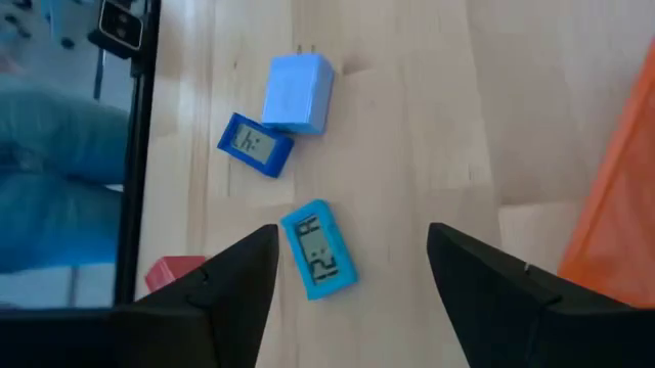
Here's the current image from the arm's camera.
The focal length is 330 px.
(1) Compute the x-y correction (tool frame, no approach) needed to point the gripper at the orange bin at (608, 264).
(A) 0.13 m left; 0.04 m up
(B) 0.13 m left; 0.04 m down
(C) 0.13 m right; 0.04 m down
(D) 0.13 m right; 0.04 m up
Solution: (C)
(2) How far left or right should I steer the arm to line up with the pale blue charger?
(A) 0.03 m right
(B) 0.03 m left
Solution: (B)
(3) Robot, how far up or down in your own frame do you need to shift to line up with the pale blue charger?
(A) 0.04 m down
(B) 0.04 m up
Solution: (B)
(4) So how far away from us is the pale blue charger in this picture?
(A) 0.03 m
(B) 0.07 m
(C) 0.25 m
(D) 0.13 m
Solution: (C)
